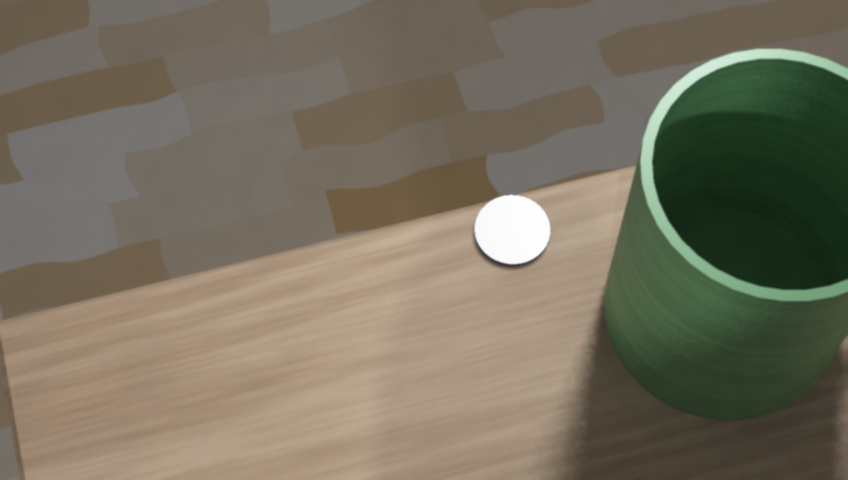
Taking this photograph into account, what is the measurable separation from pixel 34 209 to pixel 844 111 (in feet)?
3.81

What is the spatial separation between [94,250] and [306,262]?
3.301 ft

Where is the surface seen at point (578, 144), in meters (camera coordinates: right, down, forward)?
(0.147, -0.091, 1.528)

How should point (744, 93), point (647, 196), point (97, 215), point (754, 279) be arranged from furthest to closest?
point (97, 215) > point (754, 279) > point (744, 93) > point (647, 196)

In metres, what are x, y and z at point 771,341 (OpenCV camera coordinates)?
(0.093, 0.027, 0.429)

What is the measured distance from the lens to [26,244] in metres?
1.49

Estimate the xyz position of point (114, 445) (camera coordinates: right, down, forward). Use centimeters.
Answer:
(-9.4, 6.2, 48.8)

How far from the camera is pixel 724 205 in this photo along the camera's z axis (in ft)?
1.69

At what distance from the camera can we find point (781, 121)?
1.514ft

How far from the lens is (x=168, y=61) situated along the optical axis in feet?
5.14

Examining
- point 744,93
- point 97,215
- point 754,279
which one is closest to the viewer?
point 744,93

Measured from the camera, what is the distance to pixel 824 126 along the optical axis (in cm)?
45.3

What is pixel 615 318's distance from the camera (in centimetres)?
48.7

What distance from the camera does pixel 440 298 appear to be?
0.51 meters

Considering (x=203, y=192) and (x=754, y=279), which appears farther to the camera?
(x=203, y=192)

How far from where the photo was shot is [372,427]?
1.610 feet

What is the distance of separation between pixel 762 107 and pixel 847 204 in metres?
0.04

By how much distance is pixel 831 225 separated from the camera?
48.6 cm

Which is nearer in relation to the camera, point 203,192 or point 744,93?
point 744,93

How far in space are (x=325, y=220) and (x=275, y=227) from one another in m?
0.05

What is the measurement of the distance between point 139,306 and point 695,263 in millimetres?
188

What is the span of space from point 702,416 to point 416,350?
90 millimetres
